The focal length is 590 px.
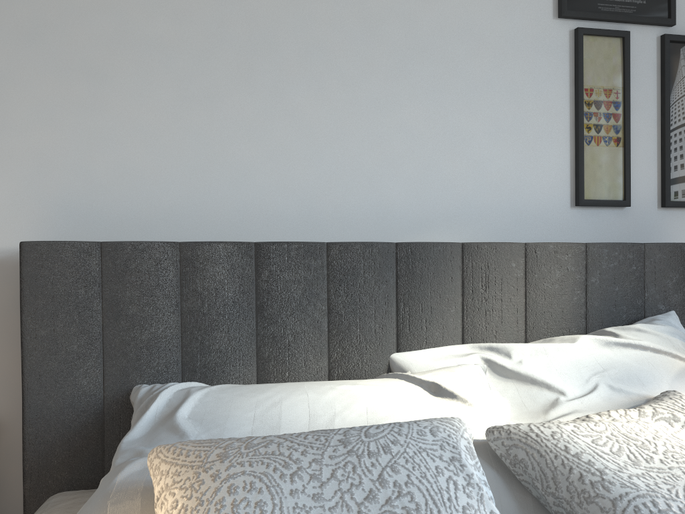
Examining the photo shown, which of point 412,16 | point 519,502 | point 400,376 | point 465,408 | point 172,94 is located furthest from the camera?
point 412,16

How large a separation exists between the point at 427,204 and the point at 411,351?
418mm

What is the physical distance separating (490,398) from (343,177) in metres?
0.69

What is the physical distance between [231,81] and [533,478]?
1.15 metres

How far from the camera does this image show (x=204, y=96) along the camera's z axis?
1.50 meters

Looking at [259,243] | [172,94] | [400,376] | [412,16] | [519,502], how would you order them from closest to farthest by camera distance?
[519,502]
[400,376]
[259,243]
[172,94]
[412,16]

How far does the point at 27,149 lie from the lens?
1426 mm

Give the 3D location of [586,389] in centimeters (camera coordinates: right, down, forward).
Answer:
(53, 27, 130)

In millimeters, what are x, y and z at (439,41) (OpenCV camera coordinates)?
(265, -615, 1615)

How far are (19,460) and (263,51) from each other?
1.17 metres

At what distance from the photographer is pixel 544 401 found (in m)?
1.29

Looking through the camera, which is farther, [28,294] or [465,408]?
[28,294]

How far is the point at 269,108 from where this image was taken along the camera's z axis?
5.02 feet

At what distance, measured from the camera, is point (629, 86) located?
1703 millimetres

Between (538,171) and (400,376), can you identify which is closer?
(400,376)

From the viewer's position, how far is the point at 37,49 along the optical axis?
1428mm

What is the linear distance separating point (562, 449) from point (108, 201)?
3.79 ft

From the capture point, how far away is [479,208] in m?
1.64

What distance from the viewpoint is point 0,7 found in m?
1.41

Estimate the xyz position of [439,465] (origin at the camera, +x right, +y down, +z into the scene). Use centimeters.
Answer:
(14, 28, 84)

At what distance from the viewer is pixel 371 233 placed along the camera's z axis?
5.20 feet

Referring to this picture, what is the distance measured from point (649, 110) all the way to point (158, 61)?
1.38m

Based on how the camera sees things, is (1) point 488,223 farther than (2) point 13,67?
Yes
